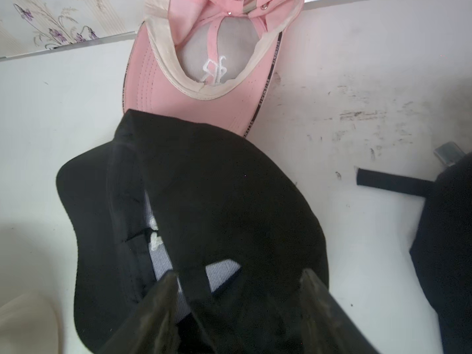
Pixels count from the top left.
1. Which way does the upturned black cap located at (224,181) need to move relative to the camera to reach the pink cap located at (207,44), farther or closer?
farther
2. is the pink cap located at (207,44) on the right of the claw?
no
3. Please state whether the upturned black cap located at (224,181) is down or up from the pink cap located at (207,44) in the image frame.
down
